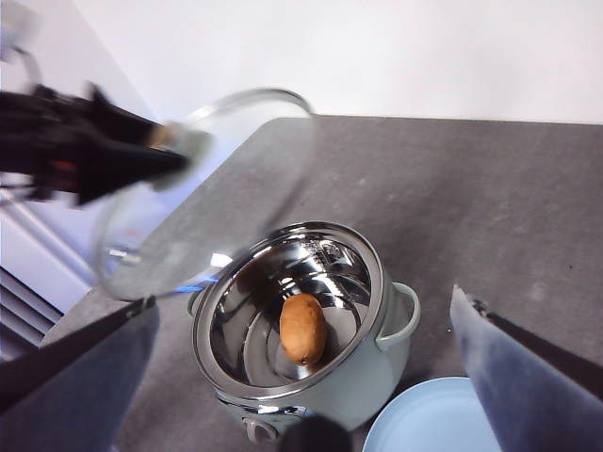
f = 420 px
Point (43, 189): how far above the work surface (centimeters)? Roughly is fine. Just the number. 38
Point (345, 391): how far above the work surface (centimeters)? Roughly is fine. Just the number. 10
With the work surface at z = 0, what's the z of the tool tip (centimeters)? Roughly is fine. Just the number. 39
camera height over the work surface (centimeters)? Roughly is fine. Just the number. 50
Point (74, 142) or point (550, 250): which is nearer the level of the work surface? point (550, 250)
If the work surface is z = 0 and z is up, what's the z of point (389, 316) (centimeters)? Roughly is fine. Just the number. 12
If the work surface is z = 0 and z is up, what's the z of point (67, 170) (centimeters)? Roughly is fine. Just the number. 39
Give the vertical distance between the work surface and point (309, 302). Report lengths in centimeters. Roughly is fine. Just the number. 11
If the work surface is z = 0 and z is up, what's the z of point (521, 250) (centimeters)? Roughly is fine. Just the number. 0
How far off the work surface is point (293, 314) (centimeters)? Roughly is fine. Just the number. 11
